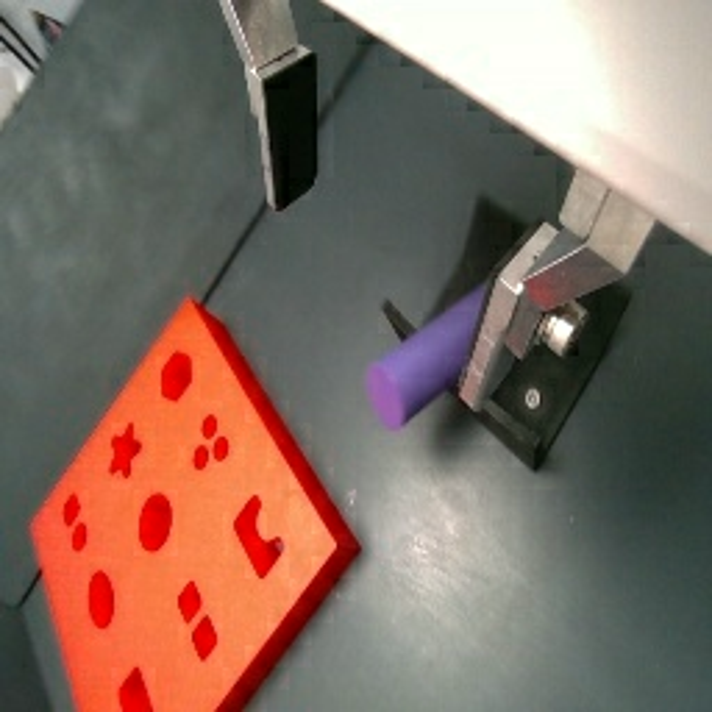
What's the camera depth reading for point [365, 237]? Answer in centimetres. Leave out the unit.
41.0
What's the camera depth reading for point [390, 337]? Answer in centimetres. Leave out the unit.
37.6
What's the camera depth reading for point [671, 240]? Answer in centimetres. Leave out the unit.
31.1
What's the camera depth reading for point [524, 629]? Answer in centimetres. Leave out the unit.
28.8
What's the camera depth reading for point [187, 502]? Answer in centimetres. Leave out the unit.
35.4
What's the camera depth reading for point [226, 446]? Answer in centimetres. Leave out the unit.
36.6
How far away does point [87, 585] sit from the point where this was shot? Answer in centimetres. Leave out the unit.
37.2
